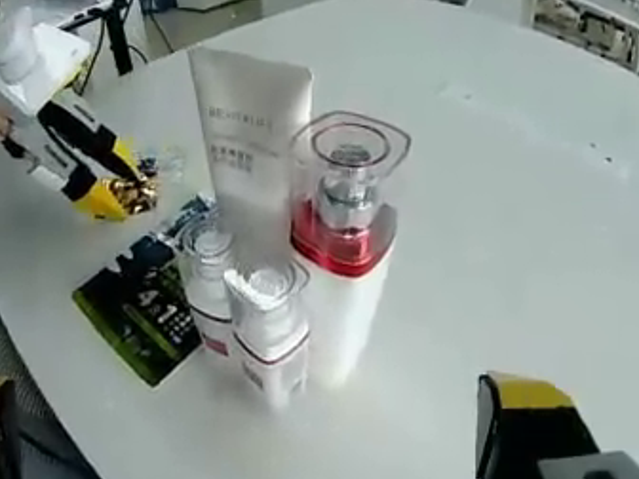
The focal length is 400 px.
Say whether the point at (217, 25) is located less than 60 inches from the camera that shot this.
No
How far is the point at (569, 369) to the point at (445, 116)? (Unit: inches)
13.3 inches
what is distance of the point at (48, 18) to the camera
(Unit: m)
0.449 metres
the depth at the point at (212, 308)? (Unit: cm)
17.4 centimetres
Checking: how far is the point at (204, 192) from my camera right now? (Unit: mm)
363 millimetres
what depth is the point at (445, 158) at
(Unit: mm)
409 millimetres
